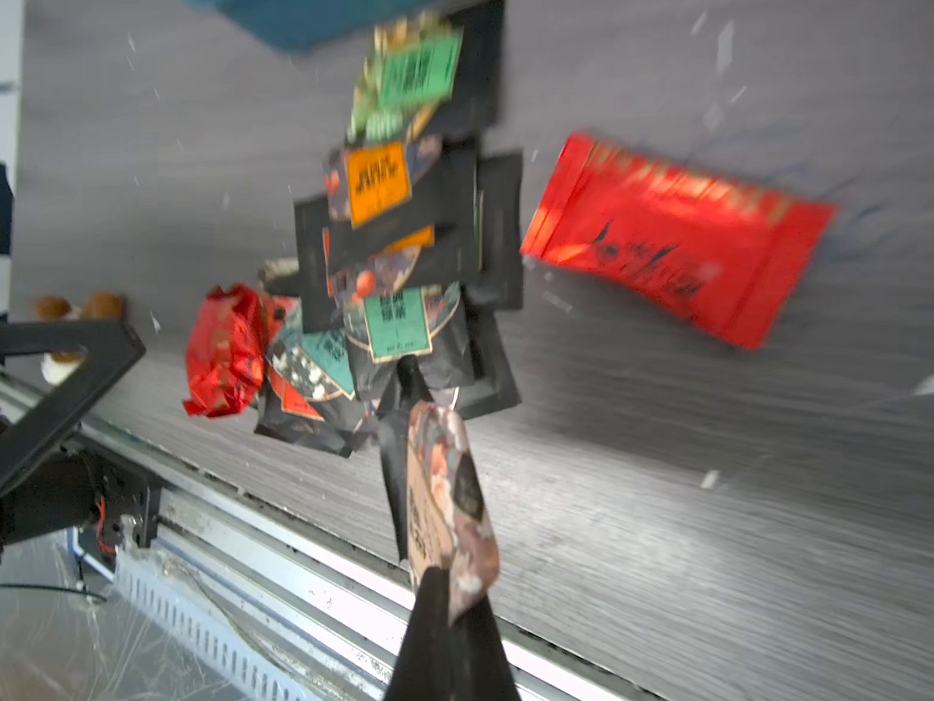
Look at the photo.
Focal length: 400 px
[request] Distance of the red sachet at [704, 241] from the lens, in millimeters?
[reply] 160 millimetres
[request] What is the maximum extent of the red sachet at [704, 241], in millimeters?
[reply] 104 millimetres
